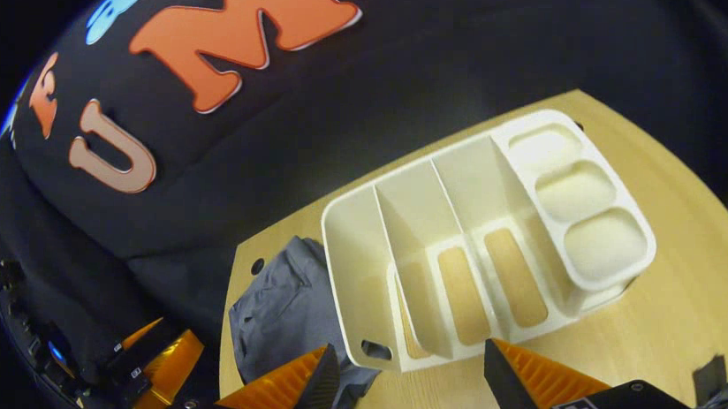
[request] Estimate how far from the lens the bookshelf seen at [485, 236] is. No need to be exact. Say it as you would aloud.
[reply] forty-one centimetres
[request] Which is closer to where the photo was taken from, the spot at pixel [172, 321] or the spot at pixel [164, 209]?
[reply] the spot at pixel [164, 209]
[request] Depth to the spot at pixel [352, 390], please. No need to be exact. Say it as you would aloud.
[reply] thirty-four centimetres
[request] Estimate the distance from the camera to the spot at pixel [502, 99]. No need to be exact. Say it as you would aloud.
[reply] fifty-six centimetres
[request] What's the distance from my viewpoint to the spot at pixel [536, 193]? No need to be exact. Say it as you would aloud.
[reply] twenty-four centimetres
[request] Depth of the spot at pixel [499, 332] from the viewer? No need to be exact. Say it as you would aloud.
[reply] thirty centimetres
